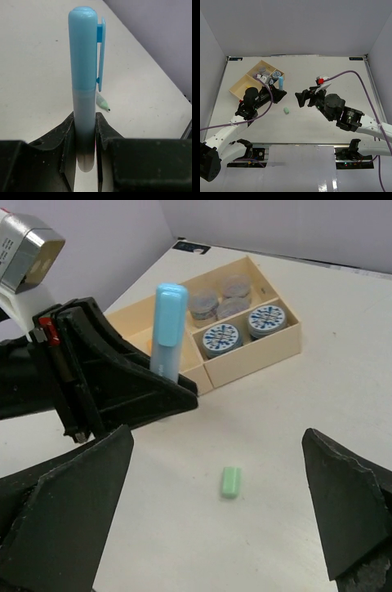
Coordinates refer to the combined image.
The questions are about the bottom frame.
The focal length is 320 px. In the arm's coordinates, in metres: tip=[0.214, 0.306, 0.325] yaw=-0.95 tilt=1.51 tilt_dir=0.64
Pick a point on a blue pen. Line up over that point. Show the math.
Blue pen: at (169, 331)
Going straight down, the gripper lands at: (280, 556)
Offset right in the image ~ -0.048 m
Offset up in the image ~ 0.113 m
Image right, in the arm's axes = (cos(yaw), sin(yaw)) = (cos(-0.95), sin(-0.95)) = (0.582, -0.813)
Image up, in the arm's axes = (-sin(yaw), cos(yaw)) = (0.813, 0.582)
Move = offset right * image right + offset up * image up = -0.048 * (0.582, -0.813) + 0.113 * (0.813, 0.582) = (0.064, 0.105) m
New position = tip + move = (0.214, 0.306) + (0.064, 0.105) = (0.278, 0.411) m
Length of the move = sqrt(0.064**2 + 0.105**2) = 0.123 m
Lined up before moving (within 0.02 m)? 0.123 >= 0.02, so no
